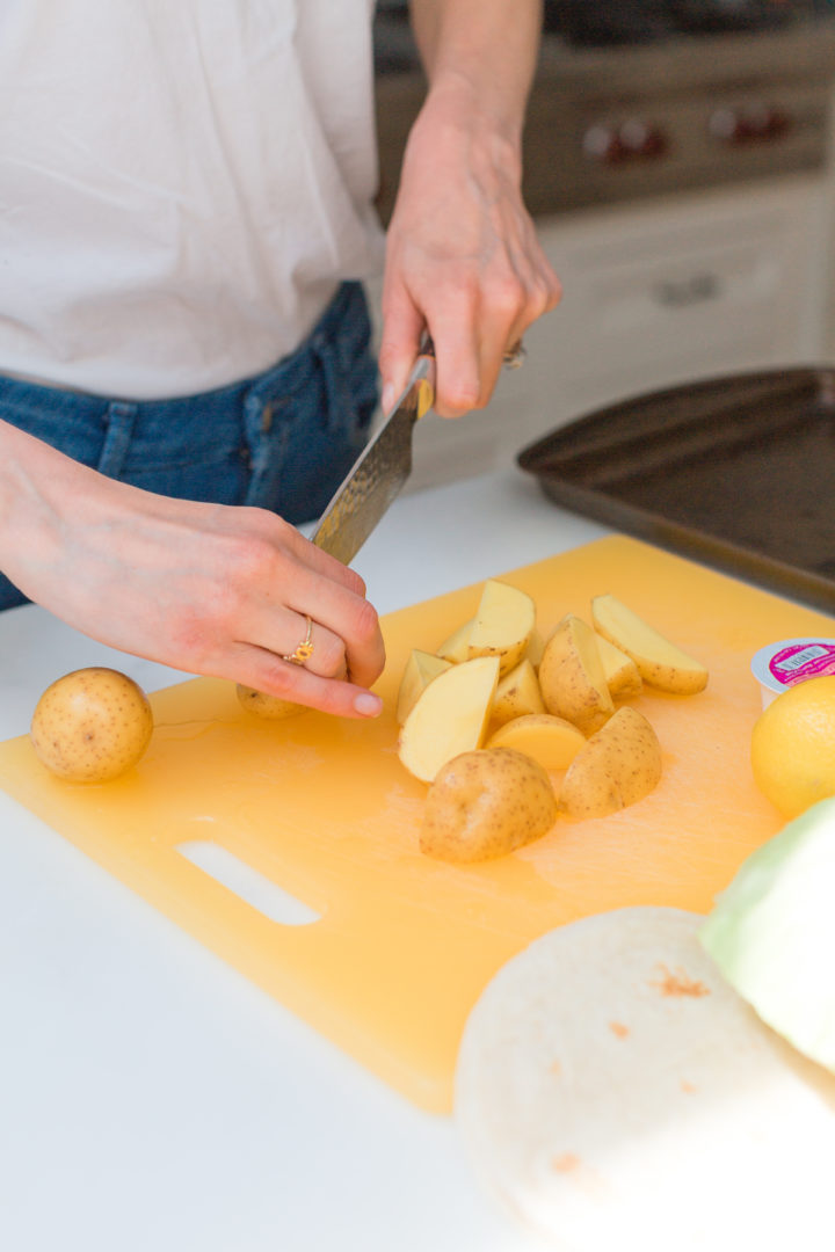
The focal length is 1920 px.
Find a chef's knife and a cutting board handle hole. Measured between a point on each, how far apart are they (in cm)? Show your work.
Chef's knife: pixel (378, 468), depth ≈ 97.5 cm
Cutting board handle hole: pixel (248, 882), depth ≈ 83.3 cm
Offset in the image plane ≈ 19.9 cm
Depth offset = 97.5 - 83.3 = 14.2 cm
Total distance = √(offset in the image plane² + depth offset²) = √(19.9² + 14.2²) = 24.4 cm
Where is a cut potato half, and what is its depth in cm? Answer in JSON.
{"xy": [448, 717], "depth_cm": 88.5}
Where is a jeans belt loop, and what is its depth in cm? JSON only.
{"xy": [116, 437], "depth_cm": 105.1}
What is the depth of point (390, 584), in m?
1.087
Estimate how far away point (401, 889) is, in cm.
81.3
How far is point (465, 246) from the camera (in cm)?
104.3
